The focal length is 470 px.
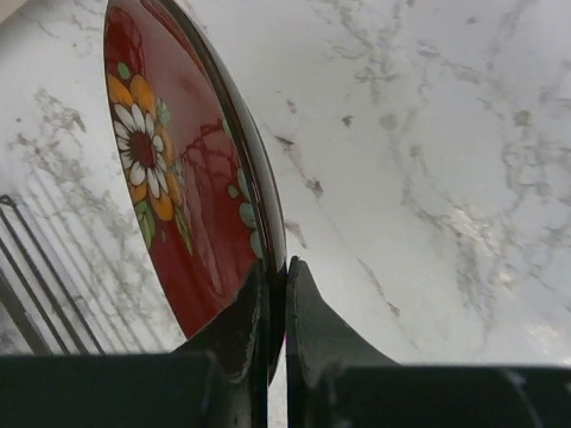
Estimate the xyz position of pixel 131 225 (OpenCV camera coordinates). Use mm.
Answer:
(-131, 10, 394)

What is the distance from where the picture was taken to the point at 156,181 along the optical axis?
0.210 m

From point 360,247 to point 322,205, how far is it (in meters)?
0.044

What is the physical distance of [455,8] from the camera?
0.350 m

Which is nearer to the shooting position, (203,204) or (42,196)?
(203,204)

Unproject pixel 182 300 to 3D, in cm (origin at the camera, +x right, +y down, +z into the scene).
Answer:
(-4.9, 4.1, 22.2)

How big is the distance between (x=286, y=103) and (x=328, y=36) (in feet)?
0.204

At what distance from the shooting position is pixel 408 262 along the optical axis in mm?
353

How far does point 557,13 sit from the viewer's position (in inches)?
13.28

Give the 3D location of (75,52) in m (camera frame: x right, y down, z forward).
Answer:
(-0.184, -0.142, 0.406)

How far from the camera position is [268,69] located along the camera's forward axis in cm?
37.5

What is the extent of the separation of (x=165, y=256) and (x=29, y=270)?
0.829ft

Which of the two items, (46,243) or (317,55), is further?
(46,243)

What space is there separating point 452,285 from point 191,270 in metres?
0.220

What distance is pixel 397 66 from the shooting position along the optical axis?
35.7 cm

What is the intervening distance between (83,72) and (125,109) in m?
0.234

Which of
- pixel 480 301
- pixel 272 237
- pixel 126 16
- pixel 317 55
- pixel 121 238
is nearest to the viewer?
pixel 272 237

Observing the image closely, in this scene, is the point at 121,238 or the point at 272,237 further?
the point at 121,238

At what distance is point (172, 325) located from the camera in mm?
386

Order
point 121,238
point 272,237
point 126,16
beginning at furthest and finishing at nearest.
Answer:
point 121,238 → point 126,16 → point 272,237

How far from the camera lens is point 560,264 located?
13.16 inches

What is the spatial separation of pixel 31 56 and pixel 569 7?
17.39 inches

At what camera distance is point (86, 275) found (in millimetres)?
400
